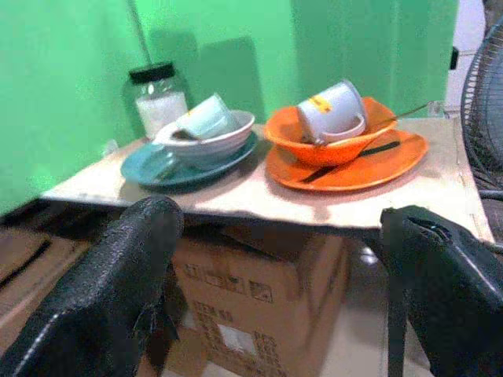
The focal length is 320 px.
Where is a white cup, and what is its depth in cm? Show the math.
Pixel: (328, 113)
Endpoints: (305, 131), (362, 101)
Span in pixels = sqrt((362 - 305)^2 + (131 - 101)^2) = 64 px
Physical span: about 8.5 cm
Depth = focal length * physical span / span in pixels = 320 * 8.5 / 64 = 42.5 cm
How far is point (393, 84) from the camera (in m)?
0.53
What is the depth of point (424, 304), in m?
0.07
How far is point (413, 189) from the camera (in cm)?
37.6
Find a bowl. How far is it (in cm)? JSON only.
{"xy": [284, 129], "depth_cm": 48.4}
